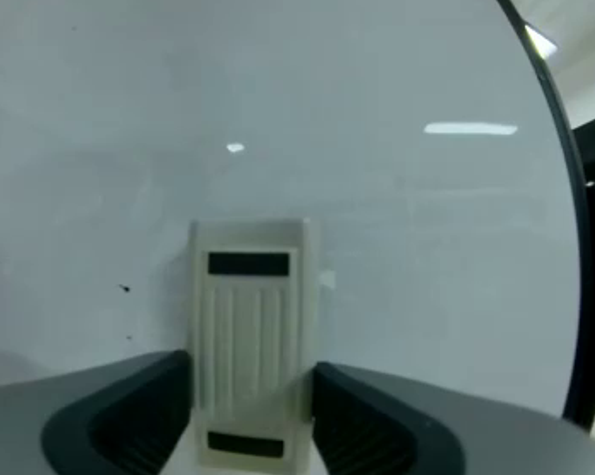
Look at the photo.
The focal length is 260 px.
What's farther from the viewpoint: pixel (306, 424) or pixel (111, 383)? pixel (306, 424)
How much distance separates the camera from pixel (249, 239) (cm)? 9.0
Distance of pixel (266, 268) from the lens (cm)? 8.9
From where this photo was taken, how far away is pixel (183, 363) (cm)? 8.6
Quick one: depth of pixel (290, 349) (cm)? 8.7
